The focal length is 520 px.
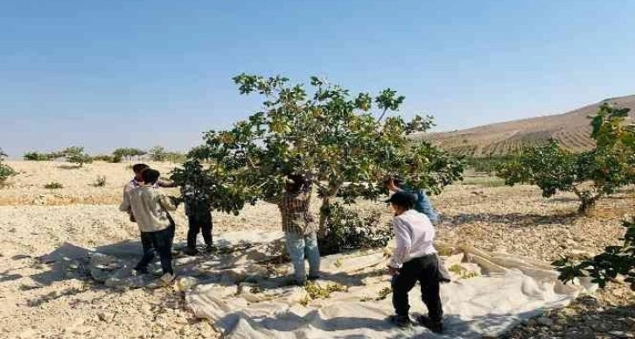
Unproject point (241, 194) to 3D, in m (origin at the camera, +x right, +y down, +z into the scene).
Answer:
(-0.92, 0.31, 6.35)

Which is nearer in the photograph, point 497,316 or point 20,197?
point 497,316

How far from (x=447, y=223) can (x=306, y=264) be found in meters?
5.64

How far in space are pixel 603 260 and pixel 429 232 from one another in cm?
147

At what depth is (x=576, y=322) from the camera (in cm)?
538

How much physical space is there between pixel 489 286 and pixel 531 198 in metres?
11.2

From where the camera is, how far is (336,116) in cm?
700

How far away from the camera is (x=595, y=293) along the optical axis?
242 inches

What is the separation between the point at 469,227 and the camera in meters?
11.1

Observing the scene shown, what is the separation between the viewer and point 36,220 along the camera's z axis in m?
11.7

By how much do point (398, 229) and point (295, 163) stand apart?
6.81ft

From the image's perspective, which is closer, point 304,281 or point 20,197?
point 304,281

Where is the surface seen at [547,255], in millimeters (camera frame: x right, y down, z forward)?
(3651, 1358, 8281)

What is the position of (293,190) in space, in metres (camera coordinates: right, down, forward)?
(-0.29, 0.26, 6.41)

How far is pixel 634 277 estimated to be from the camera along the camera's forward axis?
4605 mm

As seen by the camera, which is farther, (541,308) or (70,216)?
(70,216)

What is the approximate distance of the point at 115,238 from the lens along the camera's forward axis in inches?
435

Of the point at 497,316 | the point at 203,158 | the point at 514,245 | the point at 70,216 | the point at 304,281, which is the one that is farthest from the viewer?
the point at 70,216

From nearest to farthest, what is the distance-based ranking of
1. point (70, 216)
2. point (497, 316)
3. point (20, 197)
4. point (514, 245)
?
point (497, 316)
point (514, 245)
point (70, 216)
point (20, 197)

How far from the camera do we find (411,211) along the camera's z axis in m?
5.00

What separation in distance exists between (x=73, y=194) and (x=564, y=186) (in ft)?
51.4

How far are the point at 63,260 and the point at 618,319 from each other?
760 centimetres

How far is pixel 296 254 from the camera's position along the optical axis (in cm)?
639
